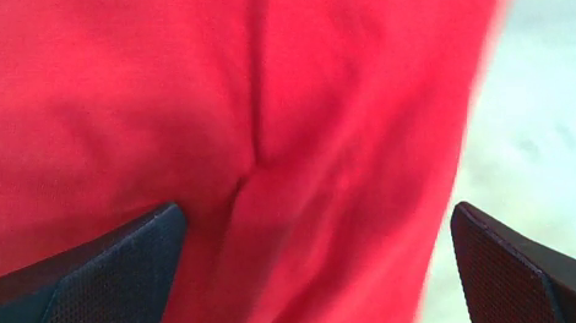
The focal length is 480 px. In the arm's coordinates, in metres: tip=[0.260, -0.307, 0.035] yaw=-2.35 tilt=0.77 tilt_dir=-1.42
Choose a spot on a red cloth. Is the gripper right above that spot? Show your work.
Red cloth: pixel (235, 37)
Spot straight below the gripper: (290, 198)
Gap right in the image ≈ -0.014 m
Gap up in the image ≈ 0.052 m
Image right, in the arm's axes = (cos(yaw), sin(yaw)) = (cos(-2.35), sin(-2.35)) = (-0.703, -0.711)
Image up, in the arm's axes = (-sin(yaw), cos(yaw)) = (0.711, -0.703)
Move = gap right × image right + gap up × image up = -0.014 × (-0.703, -0.711) + 0.052 × (0.711, -0.703) = (0.047, -0.027) m
New position = tip + move = (0.260, -0.307) + (0.047, -0.027) = (0.307, -0.334) m
Length of the move = √(0.047² + (-0.027)²) = 0.054 m
Lined up (within 0.02 m)? 0.054 ≥ 0.02, so no
